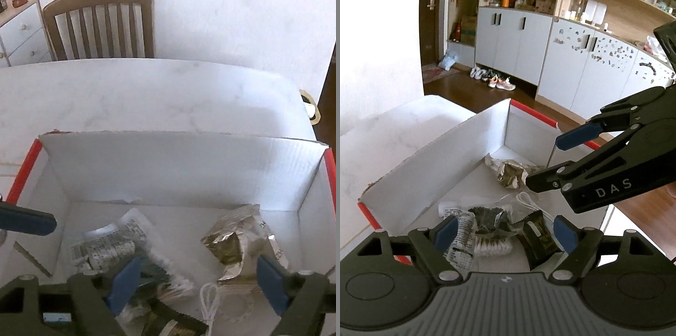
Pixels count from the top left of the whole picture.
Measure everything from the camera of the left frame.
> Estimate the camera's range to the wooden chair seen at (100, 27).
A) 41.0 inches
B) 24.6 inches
A) 41.0 inches
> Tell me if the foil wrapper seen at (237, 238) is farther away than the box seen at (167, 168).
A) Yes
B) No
B) No
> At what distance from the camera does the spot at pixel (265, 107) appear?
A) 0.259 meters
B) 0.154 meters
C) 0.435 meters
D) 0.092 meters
C) 0.435 meters
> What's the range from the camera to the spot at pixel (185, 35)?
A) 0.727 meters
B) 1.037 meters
B) 1.037 meters
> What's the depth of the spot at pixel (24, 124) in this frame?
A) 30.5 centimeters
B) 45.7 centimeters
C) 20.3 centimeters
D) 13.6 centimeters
B) 45.7 centimeters
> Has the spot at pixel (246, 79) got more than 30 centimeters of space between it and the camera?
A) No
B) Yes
B) Yes
